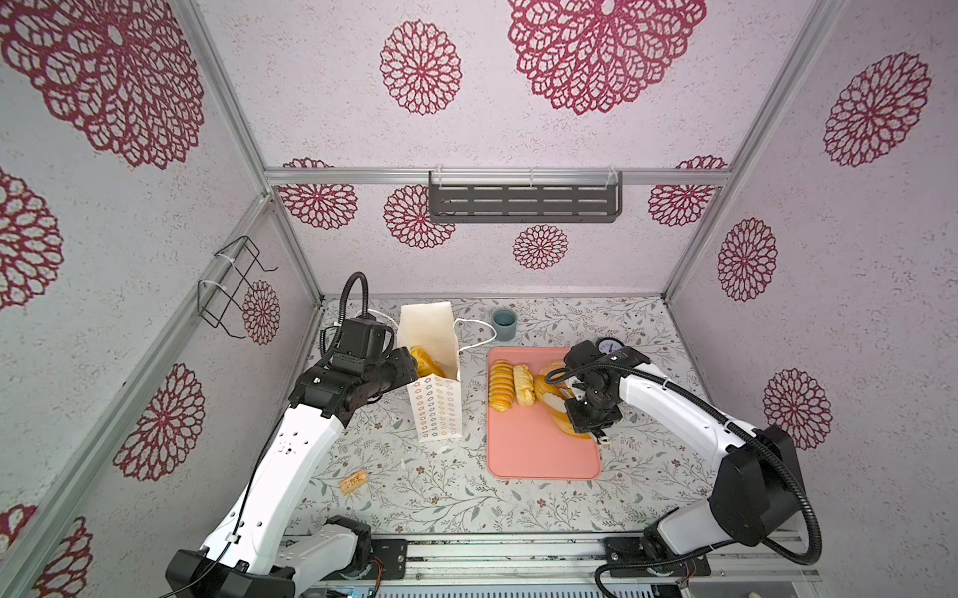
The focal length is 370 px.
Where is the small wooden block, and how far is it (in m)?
(360, 479), 0.846 m
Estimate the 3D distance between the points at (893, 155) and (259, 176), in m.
1.267
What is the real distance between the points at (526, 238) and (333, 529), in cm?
88.4
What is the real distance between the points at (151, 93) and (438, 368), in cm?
76.6
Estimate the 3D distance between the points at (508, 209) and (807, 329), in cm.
70.2
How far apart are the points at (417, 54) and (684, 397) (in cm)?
81.9
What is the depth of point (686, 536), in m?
0.596
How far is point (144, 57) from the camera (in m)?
0.626
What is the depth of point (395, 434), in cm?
93.1
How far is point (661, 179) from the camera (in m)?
0.951
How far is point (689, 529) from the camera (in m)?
0.583
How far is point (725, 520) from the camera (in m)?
0.473
